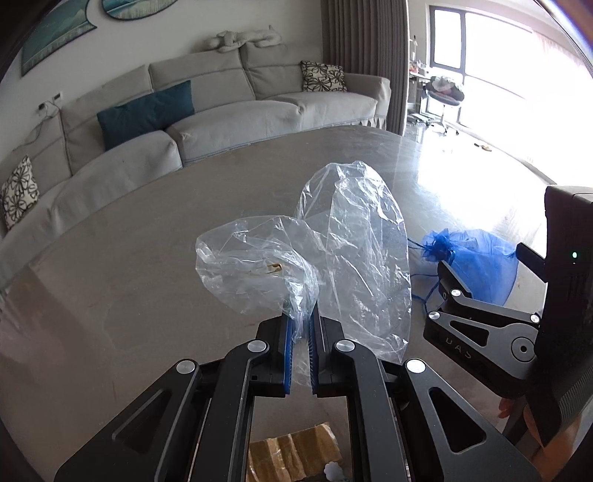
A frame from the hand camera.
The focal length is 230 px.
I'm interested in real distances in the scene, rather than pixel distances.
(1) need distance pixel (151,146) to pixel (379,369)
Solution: 45.8 inches.
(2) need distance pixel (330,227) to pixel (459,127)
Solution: 146.5 inches.
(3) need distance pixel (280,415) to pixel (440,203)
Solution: 14.2 inches.
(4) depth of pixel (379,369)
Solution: 2.5 inches.
